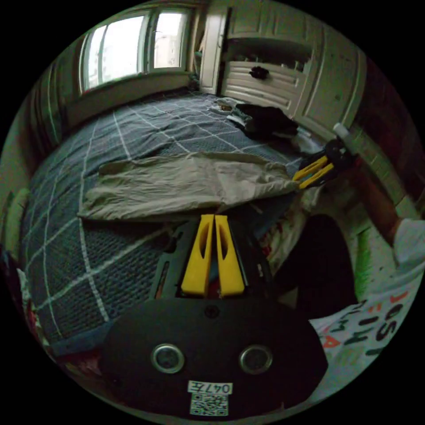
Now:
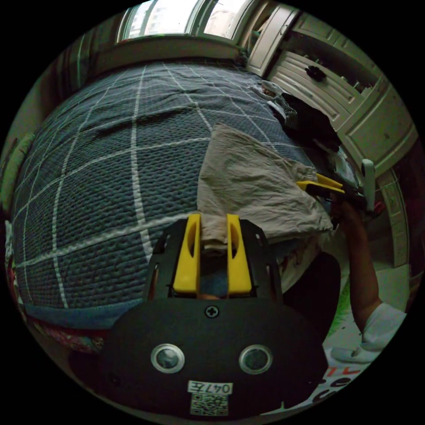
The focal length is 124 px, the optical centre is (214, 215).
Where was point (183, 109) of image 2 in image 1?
[165, 145]
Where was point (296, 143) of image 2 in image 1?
[260, 142]
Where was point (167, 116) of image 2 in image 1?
[155, 153]
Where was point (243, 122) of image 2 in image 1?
[213, 141]
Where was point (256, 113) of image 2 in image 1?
[221, 130]
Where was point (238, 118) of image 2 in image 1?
[208, 139]
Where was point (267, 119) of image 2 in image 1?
[231, 132]
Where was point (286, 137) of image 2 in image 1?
[249, 140]
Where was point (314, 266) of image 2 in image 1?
[308, 226]
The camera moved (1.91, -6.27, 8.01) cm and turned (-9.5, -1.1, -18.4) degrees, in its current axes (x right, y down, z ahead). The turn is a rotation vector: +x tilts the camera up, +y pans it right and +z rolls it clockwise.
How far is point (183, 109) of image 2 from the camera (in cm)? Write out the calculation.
Same point in image 1: (165, 145)
Lens distortion: too large to triangulate
Estimated depth ≈ 31.5 cm
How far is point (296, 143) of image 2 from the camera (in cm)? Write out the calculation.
Same point in image 1: (260, 142)
Lens distortion: too large to triangulate
Estimated depth ≈ 43.9 cm
